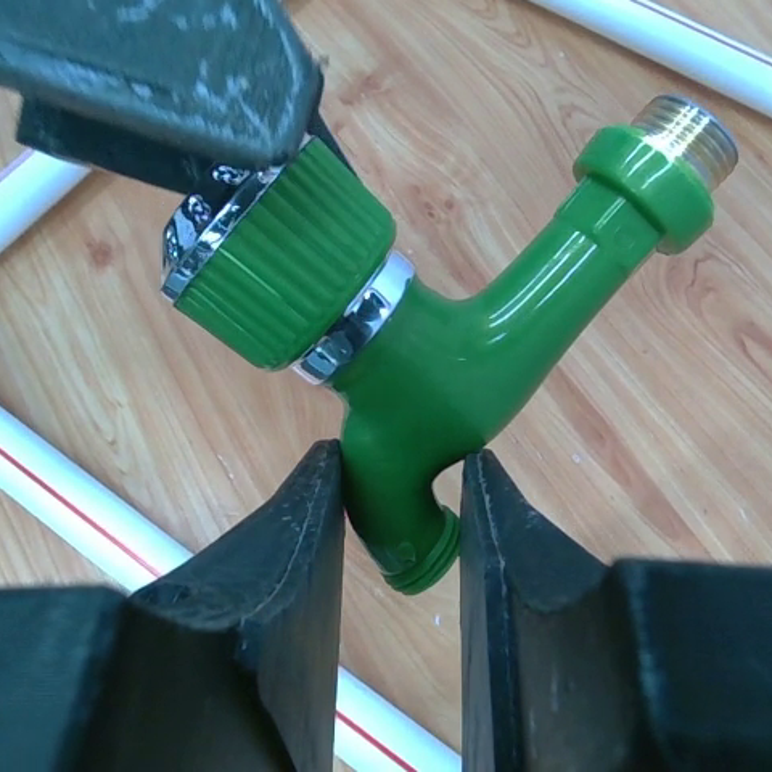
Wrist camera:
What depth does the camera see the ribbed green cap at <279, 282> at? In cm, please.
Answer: 10.9 cm.
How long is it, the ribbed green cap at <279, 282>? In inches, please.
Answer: 1.4 in.
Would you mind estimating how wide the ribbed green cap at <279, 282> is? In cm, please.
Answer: 2.1 cm.
